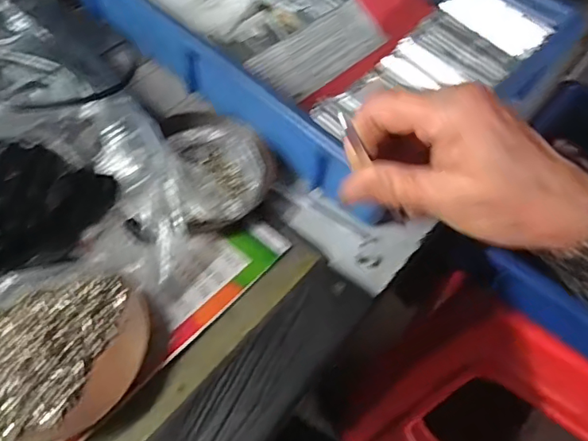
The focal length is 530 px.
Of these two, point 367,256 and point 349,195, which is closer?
point 349,195

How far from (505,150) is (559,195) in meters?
0.03

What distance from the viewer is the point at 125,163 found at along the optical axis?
378 mm

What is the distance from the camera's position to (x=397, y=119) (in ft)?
0.84

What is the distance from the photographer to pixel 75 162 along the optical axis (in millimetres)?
388

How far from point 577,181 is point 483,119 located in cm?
5.1

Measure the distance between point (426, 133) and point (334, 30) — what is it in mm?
281

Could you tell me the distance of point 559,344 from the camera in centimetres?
52.8

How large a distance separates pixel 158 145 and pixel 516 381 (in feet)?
1.47

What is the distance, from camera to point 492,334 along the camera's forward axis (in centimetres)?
57.5

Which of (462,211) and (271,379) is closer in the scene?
(462,211)

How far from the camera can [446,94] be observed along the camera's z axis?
242 mm

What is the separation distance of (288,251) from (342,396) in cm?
64.4

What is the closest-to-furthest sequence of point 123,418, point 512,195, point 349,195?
1. point 512,195
2. point 349,195
3. point 123,418

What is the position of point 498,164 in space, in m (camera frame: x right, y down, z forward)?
(0.090, -0.025, 0.245)

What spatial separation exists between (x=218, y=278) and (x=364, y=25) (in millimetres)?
294

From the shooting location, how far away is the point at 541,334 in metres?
0.54

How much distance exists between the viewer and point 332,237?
1.357 feet

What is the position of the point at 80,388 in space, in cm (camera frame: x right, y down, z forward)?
(-12.8, 10.0, 31.7)

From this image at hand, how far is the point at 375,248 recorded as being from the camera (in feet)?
1.34

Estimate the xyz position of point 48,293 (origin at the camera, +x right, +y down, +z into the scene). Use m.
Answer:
(-0.156, 0.046, 0.331)

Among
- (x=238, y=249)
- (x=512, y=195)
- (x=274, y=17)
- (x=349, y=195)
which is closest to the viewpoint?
(x=512, y=195)

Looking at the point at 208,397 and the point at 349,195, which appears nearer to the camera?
the point at 349,195
